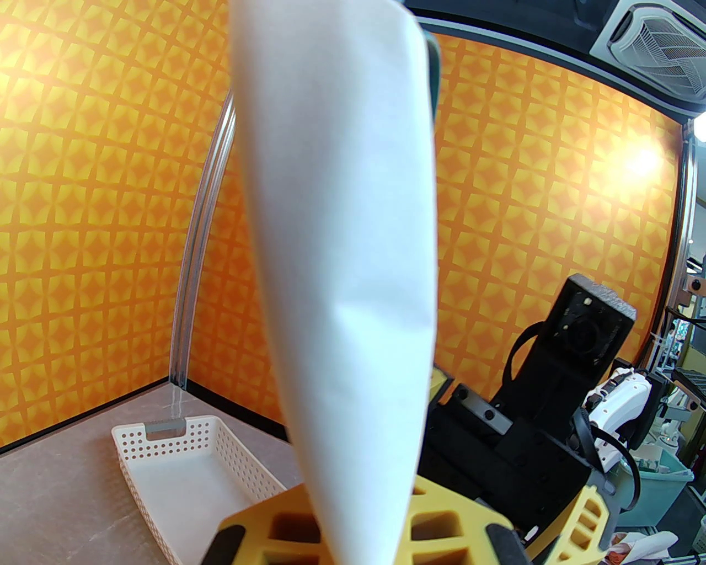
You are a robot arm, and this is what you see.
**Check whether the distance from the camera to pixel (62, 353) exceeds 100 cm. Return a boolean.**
false

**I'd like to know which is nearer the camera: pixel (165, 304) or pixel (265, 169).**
pixel (265, 169)

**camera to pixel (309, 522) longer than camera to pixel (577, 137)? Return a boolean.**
false

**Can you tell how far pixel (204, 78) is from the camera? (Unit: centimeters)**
61.9

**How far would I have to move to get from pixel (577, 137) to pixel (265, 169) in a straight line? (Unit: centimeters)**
74.2

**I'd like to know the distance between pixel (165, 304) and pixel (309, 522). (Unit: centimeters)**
81.2

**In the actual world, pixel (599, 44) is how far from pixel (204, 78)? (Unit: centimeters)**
223.3

